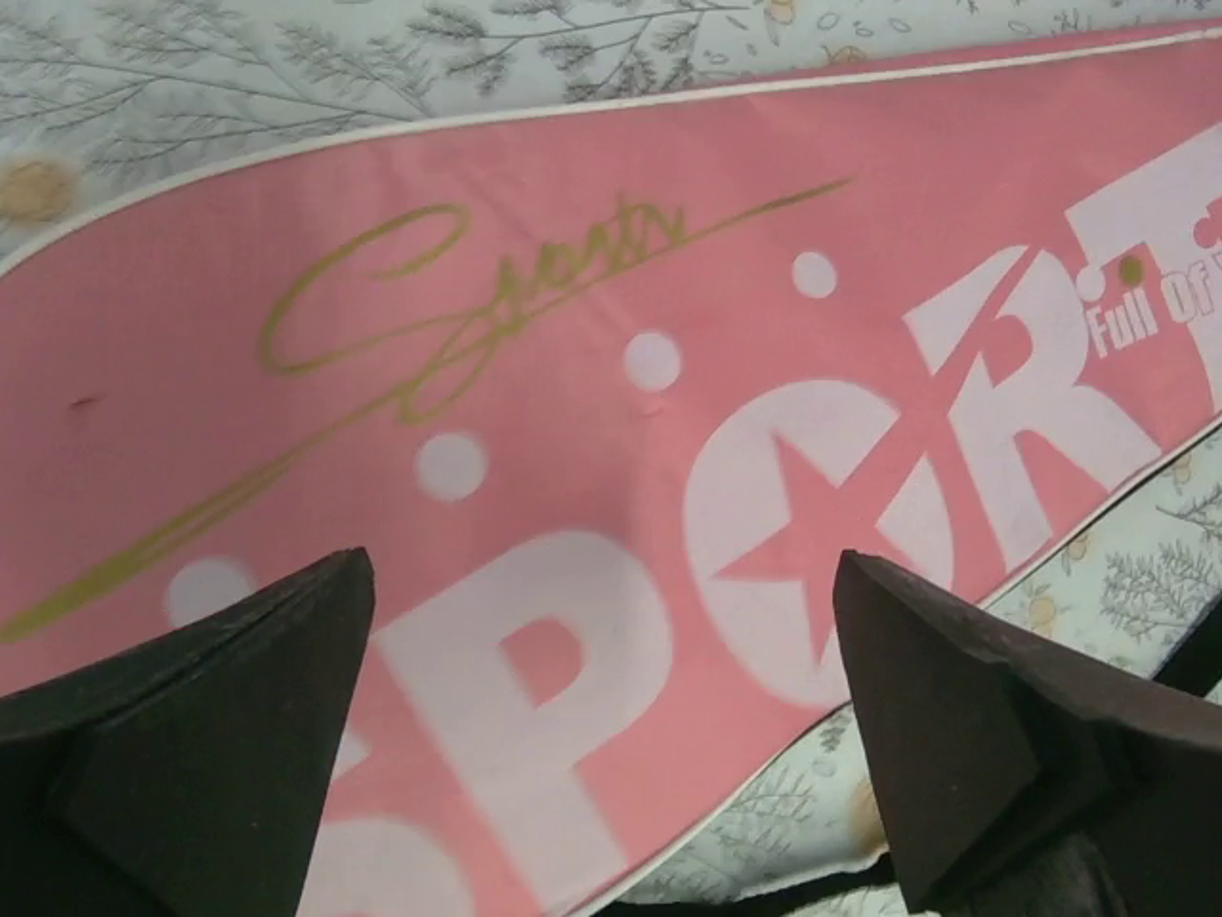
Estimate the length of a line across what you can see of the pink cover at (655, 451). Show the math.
Physical size ≈ 22.0 cm
Edges: (610, 105), (704, 815)
Size in the image = sqrt((704 - 610)^2 + (815 - 105)^2) = 716 px
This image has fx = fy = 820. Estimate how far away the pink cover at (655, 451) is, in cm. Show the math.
Depth = focal length * physical size / size in the image = 820 * 22.0 / 716 = 25.2 cm
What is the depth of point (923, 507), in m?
0.271
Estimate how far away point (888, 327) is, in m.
0.268
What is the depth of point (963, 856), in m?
0.097
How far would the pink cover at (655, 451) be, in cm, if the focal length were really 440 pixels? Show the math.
Depth = focal length * physical size / size in the image = 440 * 22.0 / 716 = 13.5 cm
